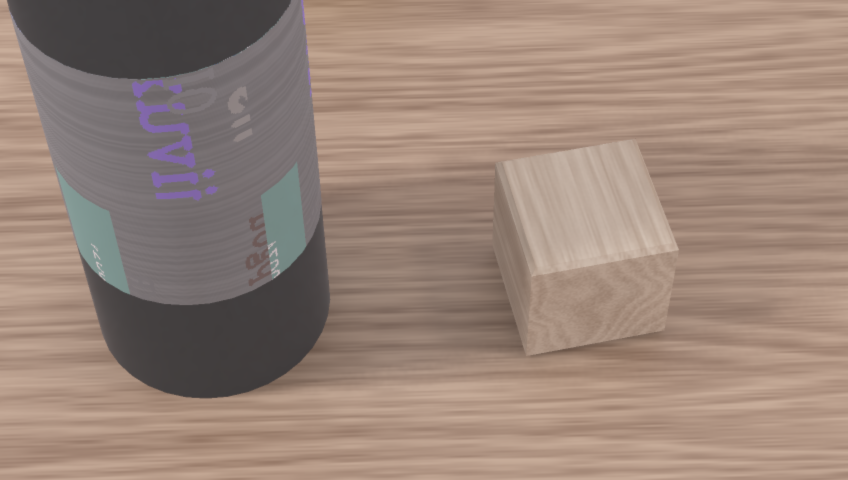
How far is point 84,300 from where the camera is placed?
432 mm

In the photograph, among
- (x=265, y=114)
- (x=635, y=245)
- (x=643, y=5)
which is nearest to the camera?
(x=265, y=114)

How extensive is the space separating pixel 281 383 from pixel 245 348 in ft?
0.07

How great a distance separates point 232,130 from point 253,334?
0.07 m

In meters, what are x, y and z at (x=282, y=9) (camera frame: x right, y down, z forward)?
(-0.028, -0.046, 0.332)

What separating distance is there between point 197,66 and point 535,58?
0.18 metres

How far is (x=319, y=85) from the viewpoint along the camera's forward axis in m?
0.48

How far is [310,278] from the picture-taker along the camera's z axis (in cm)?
40.2

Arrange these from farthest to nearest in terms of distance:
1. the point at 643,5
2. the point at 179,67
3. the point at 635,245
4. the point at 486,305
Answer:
the point at 643,5 → the point at 486,305 → the point at 635,245 → the point at 179,67

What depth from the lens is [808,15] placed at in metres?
0.49

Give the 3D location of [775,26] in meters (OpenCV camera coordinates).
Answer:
(0.104, -0.063, 0.491)

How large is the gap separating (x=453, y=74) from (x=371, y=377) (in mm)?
107

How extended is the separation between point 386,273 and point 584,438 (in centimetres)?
7.1

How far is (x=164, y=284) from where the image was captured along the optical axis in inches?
14.78

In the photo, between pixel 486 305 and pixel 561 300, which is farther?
pixel 486 305

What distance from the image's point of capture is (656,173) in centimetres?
45.6

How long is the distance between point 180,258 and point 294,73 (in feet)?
0.17

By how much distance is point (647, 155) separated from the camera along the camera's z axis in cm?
46.1

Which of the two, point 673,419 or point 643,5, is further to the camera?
point 643,5

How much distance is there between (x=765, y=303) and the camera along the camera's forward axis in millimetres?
429

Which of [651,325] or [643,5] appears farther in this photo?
[643,5]

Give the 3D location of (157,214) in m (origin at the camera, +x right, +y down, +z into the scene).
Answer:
(-0.057, -0.005, 0.355)

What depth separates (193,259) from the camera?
14.49 inches
